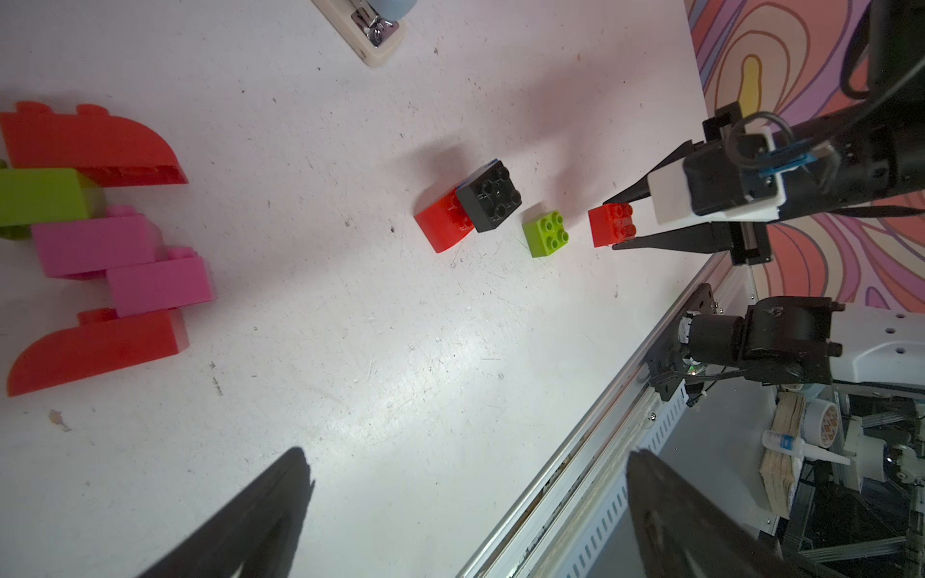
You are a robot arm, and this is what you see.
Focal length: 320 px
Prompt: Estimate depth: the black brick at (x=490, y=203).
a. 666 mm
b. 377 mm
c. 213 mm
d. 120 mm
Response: c.

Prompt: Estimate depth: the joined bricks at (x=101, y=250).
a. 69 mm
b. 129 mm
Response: b.

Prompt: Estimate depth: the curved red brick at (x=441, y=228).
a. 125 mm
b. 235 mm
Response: b.

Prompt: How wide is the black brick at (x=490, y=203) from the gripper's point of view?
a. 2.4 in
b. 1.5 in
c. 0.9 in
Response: b.

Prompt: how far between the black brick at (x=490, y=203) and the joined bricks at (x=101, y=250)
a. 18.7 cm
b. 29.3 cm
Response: a.

